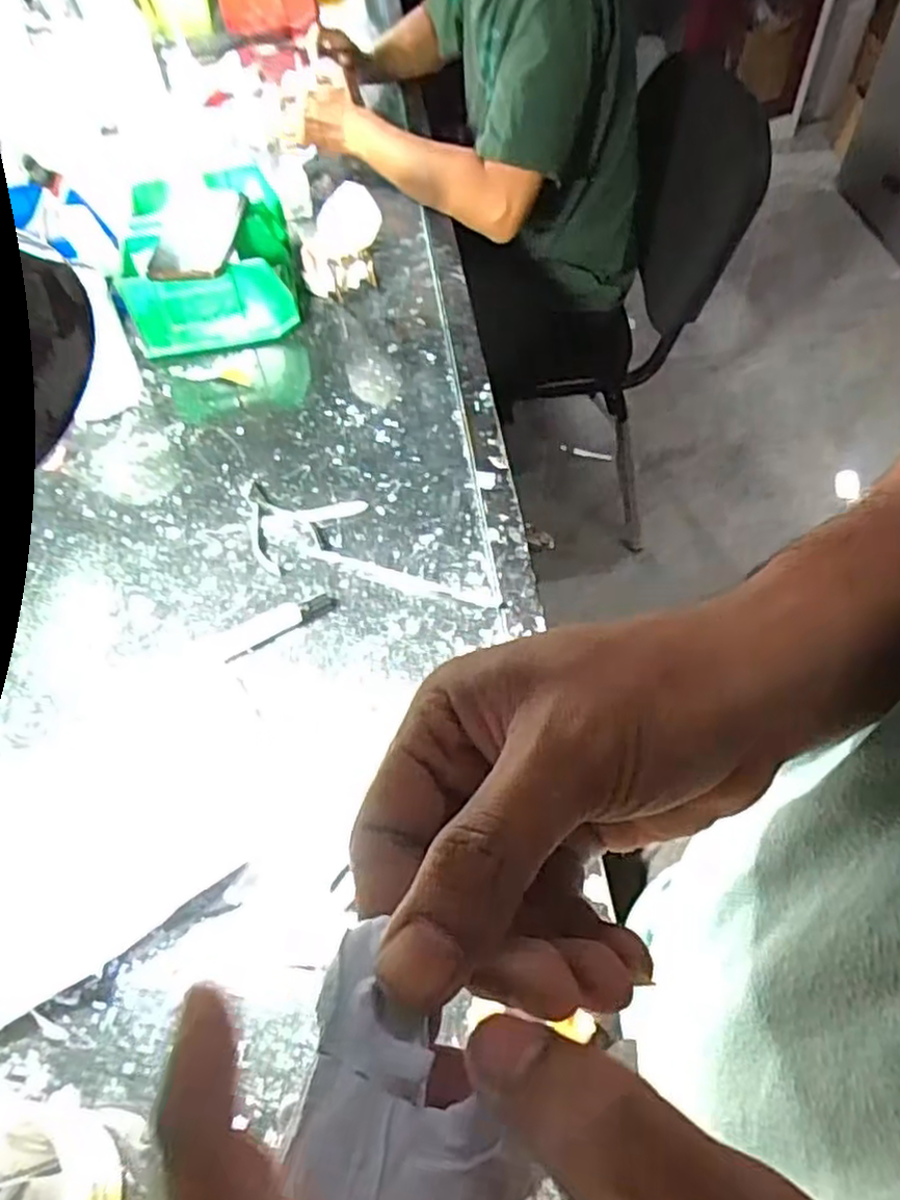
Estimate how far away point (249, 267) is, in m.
0.779
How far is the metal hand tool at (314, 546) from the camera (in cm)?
62.2
